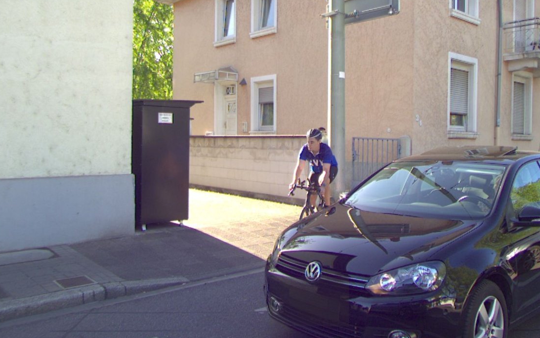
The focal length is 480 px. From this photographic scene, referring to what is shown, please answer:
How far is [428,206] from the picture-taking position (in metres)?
5.39

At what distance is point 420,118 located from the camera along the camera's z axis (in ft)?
40.6

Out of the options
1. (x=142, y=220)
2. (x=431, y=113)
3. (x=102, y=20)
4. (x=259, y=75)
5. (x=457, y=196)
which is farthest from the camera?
(x=259, y=75)

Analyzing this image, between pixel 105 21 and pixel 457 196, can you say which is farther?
pixel 105 21

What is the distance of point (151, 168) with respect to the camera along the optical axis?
7418 millimetres

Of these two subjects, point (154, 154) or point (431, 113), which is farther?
point (431, 113)

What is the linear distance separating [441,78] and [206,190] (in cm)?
688

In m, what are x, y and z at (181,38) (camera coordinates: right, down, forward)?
(-3.77, -5.32, 20.17)

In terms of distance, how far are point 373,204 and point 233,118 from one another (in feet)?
45.8

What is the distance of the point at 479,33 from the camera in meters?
14.3

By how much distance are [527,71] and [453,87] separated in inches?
187

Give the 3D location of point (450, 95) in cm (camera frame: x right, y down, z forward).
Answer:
(491, -193, 1330)

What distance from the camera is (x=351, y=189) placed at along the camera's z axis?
15.9 ft

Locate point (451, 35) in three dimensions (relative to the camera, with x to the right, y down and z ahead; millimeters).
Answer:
(4924, -3503, 13216)

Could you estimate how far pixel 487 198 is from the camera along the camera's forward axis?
452 centimetres

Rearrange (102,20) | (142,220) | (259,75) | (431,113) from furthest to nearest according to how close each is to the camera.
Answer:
(259,75), (431,113), (142,220), (102,20)

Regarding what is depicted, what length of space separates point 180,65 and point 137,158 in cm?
1340

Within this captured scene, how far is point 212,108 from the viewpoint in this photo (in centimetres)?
1865

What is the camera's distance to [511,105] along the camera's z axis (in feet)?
52.4

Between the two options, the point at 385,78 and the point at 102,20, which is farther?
the point at 385,78

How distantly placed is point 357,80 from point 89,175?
28.7 feet

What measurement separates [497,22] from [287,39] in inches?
257

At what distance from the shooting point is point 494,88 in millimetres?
15085
